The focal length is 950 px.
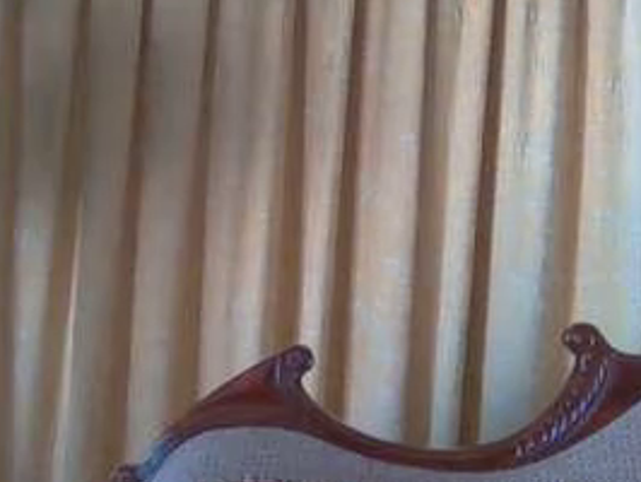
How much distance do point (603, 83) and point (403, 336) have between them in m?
0.797

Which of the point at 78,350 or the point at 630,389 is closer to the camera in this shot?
the point at 630,389

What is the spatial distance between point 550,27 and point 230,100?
0.818 m

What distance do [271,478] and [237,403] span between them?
0.227m

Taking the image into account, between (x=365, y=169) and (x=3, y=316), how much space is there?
1.002 m

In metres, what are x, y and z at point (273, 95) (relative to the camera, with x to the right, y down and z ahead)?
(-0.120, -0.366, 2.428)

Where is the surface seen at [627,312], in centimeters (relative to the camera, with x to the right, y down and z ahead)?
(74.5, 17.5, 232.9)

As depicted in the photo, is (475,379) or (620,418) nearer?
(620,418)

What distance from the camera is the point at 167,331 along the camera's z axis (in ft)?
7.952

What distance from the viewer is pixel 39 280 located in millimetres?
2425

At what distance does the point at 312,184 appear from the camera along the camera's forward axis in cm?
242.0

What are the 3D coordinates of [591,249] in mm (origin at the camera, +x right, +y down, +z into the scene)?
(669, 24, 2378)

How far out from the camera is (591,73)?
2.406m

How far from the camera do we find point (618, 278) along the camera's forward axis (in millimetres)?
2347

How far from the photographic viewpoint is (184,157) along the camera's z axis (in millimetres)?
2432

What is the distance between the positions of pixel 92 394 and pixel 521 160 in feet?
4.078

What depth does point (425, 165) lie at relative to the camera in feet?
7.929

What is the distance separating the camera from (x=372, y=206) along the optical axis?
2.413 meters

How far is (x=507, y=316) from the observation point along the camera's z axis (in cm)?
239.1

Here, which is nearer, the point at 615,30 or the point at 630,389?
the point at 630,389

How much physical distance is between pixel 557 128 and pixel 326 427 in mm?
1022
